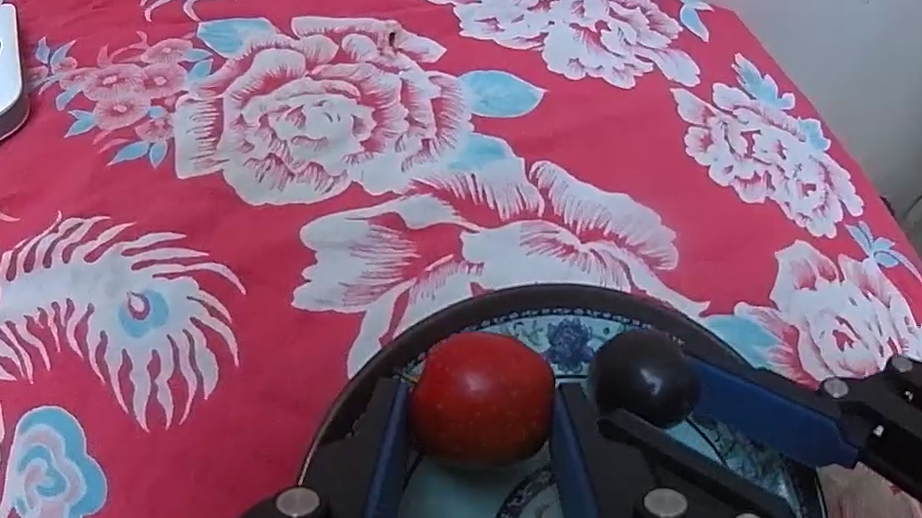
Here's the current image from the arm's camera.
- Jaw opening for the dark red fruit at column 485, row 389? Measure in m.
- 0.029 m
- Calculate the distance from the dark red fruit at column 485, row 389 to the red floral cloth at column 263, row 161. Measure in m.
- 0.115 m
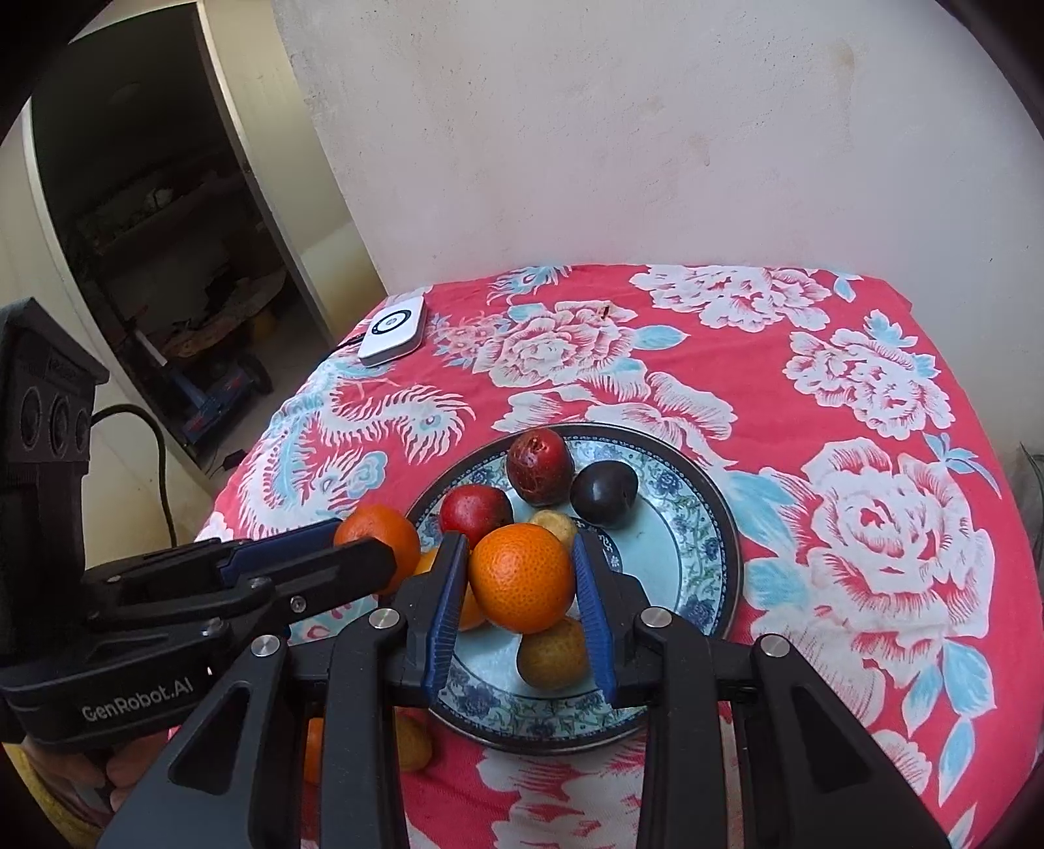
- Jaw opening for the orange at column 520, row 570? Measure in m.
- 0.028 m
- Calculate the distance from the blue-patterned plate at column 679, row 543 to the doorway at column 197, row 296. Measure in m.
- 3.619 m
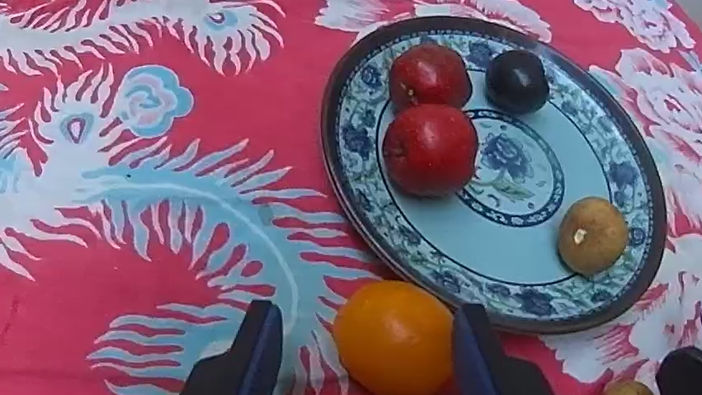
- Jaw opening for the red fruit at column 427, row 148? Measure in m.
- 0.031 m
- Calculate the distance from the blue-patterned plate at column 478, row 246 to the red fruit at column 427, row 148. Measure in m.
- 0.040 m
